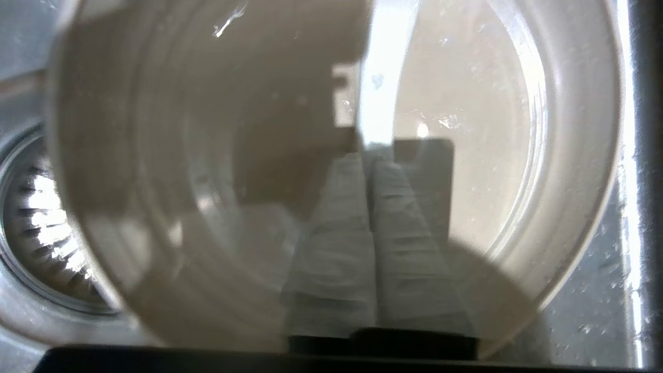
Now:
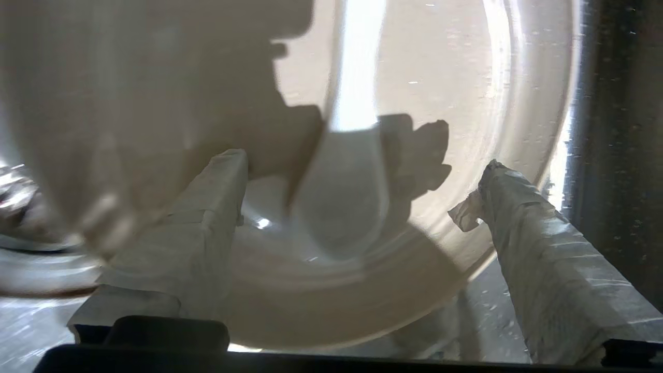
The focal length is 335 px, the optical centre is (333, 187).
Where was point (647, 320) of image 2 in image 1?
on the gripper
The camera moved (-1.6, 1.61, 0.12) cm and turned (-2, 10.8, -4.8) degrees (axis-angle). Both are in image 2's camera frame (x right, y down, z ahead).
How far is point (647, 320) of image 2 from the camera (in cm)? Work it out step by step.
Same point in image 1: it moves with the camera, so can't triangulate
Depth by eye: about 7.0 cm
